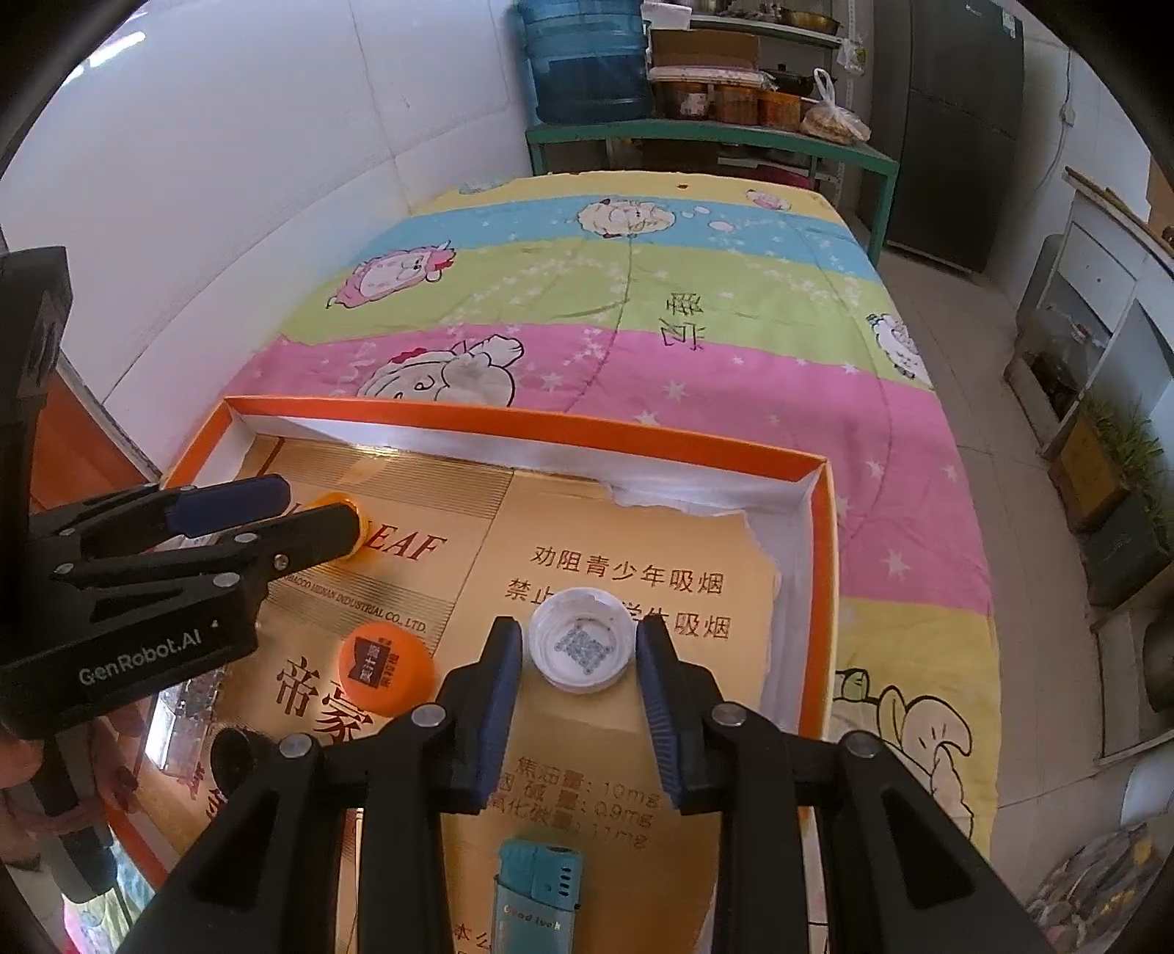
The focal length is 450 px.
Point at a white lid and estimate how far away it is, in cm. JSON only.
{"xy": [580, 637], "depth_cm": 13.2}
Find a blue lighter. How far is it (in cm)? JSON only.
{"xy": [536, 899], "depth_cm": 8.5}
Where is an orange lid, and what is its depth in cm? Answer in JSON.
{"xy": [385, 664], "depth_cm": 12.1}
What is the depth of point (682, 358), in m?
0.21
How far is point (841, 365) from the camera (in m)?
0.20
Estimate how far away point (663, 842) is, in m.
0.10
